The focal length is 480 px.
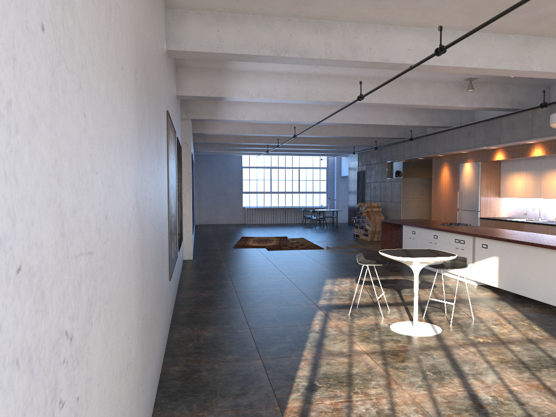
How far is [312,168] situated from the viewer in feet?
85.1

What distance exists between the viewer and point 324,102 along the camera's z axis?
31.3 ft

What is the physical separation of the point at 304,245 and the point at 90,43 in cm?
1349

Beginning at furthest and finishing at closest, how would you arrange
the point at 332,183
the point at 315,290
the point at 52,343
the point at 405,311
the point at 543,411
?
the point at 332,183 > the point at 315,290 > the point at 405,311 > the point at 543,411 > the point at 52,343

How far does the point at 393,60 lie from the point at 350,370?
4.23 meters

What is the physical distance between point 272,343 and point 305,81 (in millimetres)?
5692

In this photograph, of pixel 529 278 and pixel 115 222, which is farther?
pixel 529 278

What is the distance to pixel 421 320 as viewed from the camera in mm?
6366

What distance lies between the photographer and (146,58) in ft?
11.7

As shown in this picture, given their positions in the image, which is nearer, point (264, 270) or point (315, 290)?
point (315, 290)

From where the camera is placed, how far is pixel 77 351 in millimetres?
1447

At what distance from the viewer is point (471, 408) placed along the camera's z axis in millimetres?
3774

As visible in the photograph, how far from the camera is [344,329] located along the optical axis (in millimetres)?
5940

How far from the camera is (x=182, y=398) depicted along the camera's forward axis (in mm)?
3964

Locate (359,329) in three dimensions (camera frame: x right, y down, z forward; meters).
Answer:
(0.75, 1.36, 5.92)

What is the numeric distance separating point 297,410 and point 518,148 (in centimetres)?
898

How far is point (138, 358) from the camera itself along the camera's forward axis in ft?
9.51

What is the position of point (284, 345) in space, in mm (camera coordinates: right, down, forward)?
(-157, 1398, 5334)

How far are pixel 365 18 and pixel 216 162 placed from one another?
19.1m

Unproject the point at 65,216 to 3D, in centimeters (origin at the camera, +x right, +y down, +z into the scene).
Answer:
(-64, -1, 133)

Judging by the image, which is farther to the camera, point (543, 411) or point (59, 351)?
point (543, 411)

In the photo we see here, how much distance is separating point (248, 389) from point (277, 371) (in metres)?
0.47

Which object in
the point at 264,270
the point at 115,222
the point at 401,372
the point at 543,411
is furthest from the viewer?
the point at 264,270
